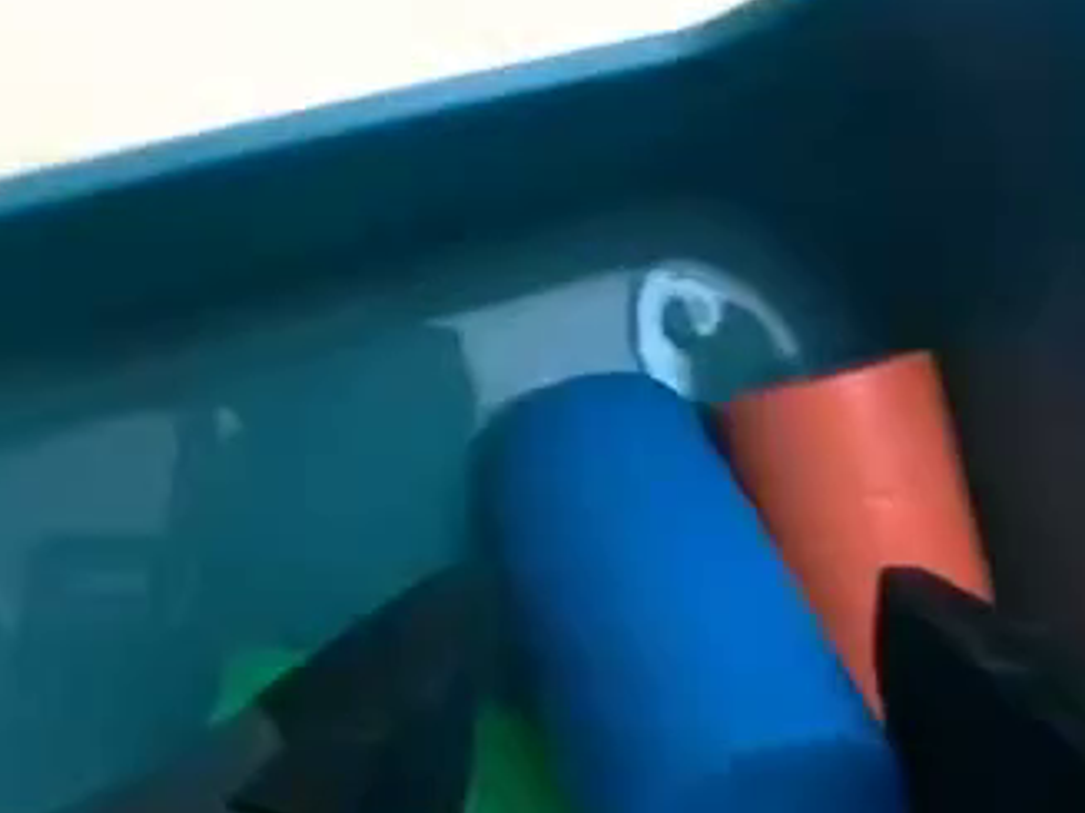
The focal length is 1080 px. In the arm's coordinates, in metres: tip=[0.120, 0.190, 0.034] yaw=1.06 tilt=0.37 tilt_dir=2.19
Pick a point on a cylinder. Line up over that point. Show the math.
Cylinder: pixel (721, 758)
Going straight down, the gripper lands at: (683, 605)
Offset right in the picture ≈ -0.002 m
Offset up in the picture ≈ -0.009 m
Picture right, in the arm's axes = (cos(yaw), sin(yaw)) = (cos(1.06), sin(1.06)) = (0.489, 0.872)
Picture up, in the arm's axes = (-sin(yaw), cos(yaw)) = (-0.872, 0.489)
Move = offset right · picture right + offset up · picture up = -0.002 · (0.489, 0.872) + (-0.009) · (-0.872, 0.489) = (0.007, -0.006) m
New position = tip + move = (0.120, 0.190) + (0.007, -0.006) = (0.127, 0.184) m
Length of the move = √(0.007² + (-0.006)²) = 0.009 m
Lined up before moving (within 0.02 m)? 0.009 < 0.02, so yes
